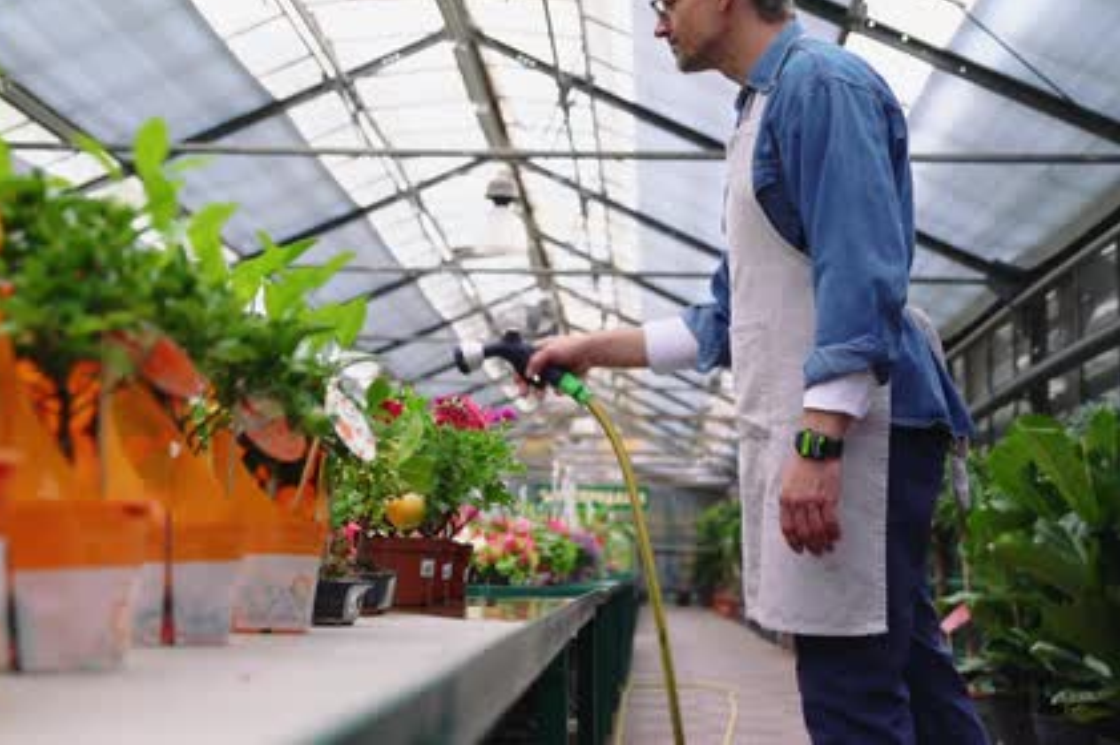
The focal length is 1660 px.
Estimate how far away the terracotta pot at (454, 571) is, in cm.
296.9
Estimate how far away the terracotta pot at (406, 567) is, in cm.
270.7
